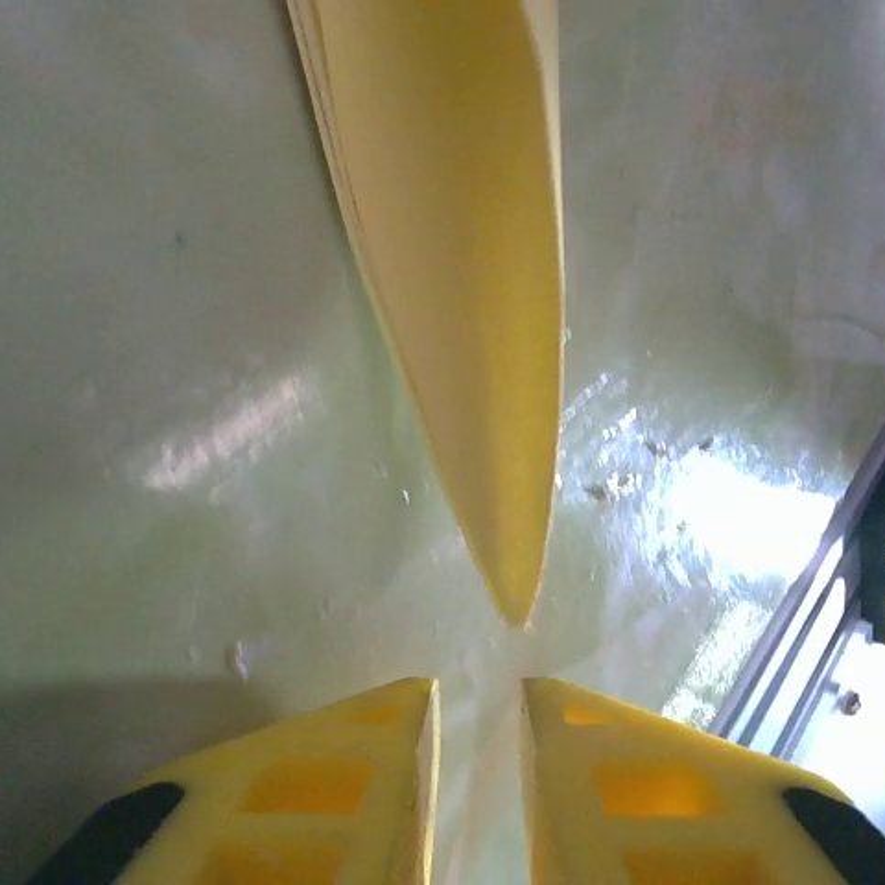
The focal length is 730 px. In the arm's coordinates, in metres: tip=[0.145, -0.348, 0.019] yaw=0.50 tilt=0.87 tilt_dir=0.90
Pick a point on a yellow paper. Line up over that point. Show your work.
Yellow paper: pixel (436, 96)
Going straight down, the gripper lands at: (437, 648)
Offset right in the image: about -0.012 m
Offset up in the image: about 0.067 m
Image right, in the arm's axes = (cos(yaw), sin(yaw)) = (cos(0.50), sin(0.50)) = (0.878, 0.479)
Image up, in the arm's axes = (-sin(yaw), cos(yaw)) = (-0.479, 0.878)
Move = offset right * image right + offset up * image up = -0.012 * (0.878, 0.479) + 0.067 * (-0.479, 0.878) = (-0.043, 0.053) m
Goal = tip + move = (0.145, -0.348) + (-0.043, 0.053) = (0.102, -0.295) m
Distance to move = sqrt((-0.043)^2 + 0.053^2) = 0.068 m
Already lined up (within 0.02 m)? 0.068 >= 0.02, so no
